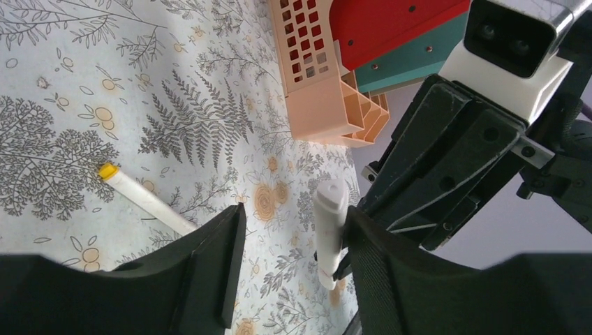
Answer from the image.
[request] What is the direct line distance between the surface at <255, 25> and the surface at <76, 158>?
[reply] 31.3 cm
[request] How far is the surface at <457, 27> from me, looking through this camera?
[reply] 45.8 cm
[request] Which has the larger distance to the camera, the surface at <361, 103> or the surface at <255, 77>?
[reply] the surface at <361, 103>
